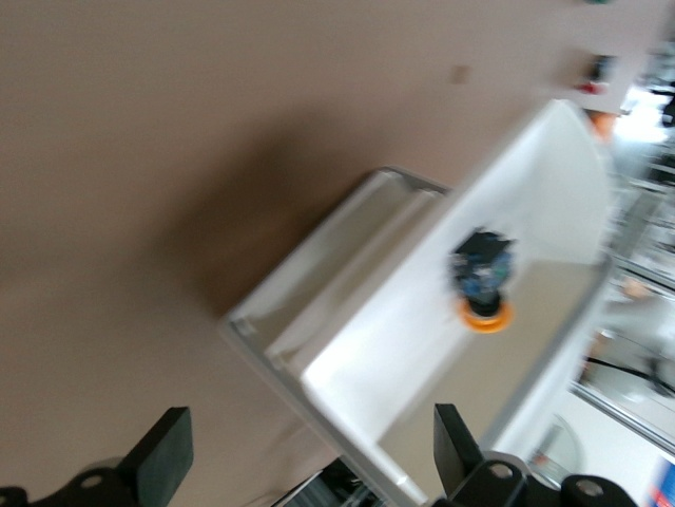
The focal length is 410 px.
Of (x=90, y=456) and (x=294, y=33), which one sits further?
(x=90, y=456)

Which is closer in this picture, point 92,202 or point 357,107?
point 92,202

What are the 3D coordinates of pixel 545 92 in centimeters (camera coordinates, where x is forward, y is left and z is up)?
(74.9, -37.9, 30.6)

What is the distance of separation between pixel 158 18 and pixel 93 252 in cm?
17.7

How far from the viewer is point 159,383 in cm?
42.2

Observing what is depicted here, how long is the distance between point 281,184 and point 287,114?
6.9 centimetres

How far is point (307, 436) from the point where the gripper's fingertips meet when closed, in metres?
0.601

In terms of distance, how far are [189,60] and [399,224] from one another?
0.839ft

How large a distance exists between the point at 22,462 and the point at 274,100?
0.385 m

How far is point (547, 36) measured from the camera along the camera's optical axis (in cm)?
65.9

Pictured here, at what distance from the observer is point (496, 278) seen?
0.301 m

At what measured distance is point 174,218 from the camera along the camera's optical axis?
34.9 centimetres

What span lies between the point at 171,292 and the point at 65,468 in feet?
0.649

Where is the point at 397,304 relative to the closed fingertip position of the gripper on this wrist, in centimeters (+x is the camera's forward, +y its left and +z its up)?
(11.1, -4.8, 3.1)

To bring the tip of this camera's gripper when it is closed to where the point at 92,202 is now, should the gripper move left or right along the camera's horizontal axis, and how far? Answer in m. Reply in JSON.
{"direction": "left", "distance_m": 0.172}

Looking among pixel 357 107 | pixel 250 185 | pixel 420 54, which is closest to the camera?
pixel 250 185

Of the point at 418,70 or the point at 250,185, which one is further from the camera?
the point at 418,70

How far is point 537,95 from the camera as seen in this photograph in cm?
73.1

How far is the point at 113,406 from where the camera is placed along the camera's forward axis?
0.392 m

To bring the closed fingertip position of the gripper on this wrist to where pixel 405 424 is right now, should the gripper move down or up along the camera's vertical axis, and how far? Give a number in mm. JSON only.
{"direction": "down", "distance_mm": 82}

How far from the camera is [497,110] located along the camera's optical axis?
65.3cm

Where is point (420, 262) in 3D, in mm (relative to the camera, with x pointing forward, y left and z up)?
(261, -51, -3)

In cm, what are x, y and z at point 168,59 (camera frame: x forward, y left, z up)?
(29.1, 12.4, 14.2)

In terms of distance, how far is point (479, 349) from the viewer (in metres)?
0.376

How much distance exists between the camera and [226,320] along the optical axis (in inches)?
17.47

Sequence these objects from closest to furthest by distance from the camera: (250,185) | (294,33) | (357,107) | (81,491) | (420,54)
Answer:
1. (81,491)
2. (294,33)
3. (250,185)
4. (357,107)
5. (420,54)

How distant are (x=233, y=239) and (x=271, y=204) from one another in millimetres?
52
